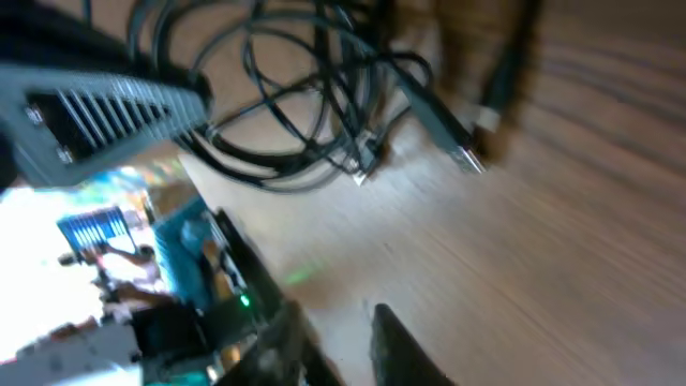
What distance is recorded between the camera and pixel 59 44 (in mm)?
143

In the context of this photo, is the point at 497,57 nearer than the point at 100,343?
Yes

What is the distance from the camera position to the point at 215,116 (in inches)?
18.20

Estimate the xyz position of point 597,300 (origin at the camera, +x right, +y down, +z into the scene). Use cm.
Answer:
(9.1, 3.8, 12.1)

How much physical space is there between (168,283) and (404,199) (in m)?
1.802

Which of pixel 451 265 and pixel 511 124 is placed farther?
pixel 451 265

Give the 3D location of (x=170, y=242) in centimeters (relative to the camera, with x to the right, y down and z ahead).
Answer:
(-83.1, 25.0, 170.5)

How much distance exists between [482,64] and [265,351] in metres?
0.124

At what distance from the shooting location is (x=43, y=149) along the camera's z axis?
145mm

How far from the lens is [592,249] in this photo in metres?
0.118

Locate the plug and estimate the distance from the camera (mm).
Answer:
(463, 152), 142 mm

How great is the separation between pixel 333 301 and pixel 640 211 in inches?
9.63

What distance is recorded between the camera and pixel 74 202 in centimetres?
229.1

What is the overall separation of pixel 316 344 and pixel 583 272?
0.312 meters

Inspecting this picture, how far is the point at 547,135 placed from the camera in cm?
12.0

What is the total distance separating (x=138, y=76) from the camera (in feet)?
0.465

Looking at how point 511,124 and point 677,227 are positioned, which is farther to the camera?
point 511,124

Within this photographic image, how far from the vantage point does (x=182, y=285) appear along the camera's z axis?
5.541 ft
